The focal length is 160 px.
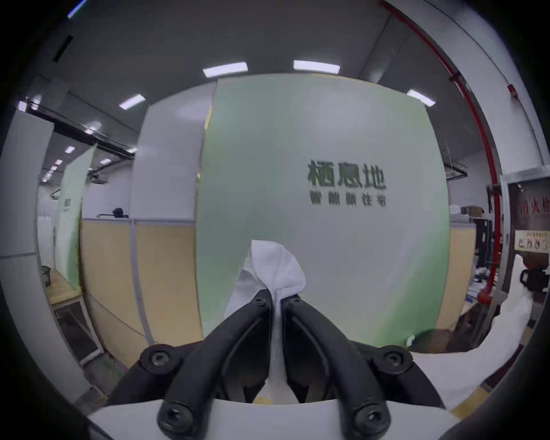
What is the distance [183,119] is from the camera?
60.3 centimetres

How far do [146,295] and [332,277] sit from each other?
2.776ft

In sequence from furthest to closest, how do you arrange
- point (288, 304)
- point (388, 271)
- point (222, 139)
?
point (222, 139), point (388, 271), point (288, 304)

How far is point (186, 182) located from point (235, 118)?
327 mm

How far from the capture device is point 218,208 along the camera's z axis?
0.560m

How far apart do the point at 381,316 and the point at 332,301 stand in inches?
9.77

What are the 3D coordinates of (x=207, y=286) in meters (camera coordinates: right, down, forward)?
(-0.256, 0.247, 0.550)

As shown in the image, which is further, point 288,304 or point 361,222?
point 361,222

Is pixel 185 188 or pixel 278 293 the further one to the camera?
pixel 185 188

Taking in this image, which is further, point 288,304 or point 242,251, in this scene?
point 242,251

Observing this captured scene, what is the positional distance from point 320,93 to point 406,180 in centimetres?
51.4

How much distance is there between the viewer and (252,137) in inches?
22.24

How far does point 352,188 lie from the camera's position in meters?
0.531

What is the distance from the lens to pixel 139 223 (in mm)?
596

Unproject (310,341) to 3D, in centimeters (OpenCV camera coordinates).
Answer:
(1.6, 5.5, 6.0)

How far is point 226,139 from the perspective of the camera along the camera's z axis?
0.572m

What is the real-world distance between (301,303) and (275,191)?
48.5 centimetres

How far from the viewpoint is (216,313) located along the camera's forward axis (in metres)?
0.542

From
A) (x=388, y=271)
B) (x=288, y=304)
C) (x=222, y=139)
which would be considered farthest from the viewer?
(x=222, y=139)

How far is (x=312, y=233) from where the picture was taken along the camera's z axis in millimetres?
533

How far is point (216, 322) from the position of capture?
0.538 m

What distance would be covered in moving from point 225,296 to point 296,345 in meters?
0.549

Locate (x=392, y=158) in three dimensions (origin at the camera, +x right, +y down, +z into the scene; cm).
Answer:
(47.9, -25.4, 52.0)
